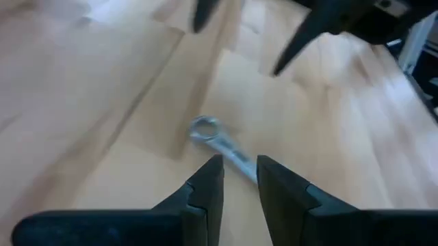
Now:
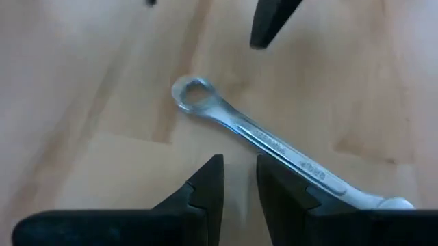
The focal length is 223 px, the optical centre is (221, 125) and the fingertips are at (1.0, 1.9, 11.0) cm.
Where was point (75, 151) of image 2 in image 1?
[99, 155]
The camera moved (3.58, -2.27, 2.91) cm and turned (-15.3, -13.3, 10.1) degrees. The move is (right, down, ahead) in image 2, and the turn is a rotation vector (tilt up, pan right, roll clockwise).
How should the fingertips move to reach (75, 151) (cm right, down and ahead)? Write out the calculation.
Same point in image 1: (99, 155)
Lens distortion: small
Without the rotation = (99, 155) rotated by (15.3, 13.3, -10.1) degrees = (162, 110)
Shift in x = 162 - 75 = 87 px
Pixels from centre = 162 - 221 = -59 px
Depth = (focal length * move right - pixels from centre * move ahead) / shift = (223 * 3.58 - (-59) * 2.91) / 87 = (798.34 - (-171.69)) / 87 = 970.03 / 87 = 11.1 cm
Right of the camera = (x - centre x) * depth / focal length = (75 - 221) * 11.1 / 223 = -7.3 cm
Down from the camera = (y - centre y) * depth / focal length = (151 - 125) * 11.1 / 223 = 1.3 cm
Offset = (right, down, depth) - fingertips = (-7.3, 1.3, 11.1) - (1.0, 1.9, 11.0) = (-8.3, -0.6, 0.1) cm
If I closed now, would that point be between the fingertips? no
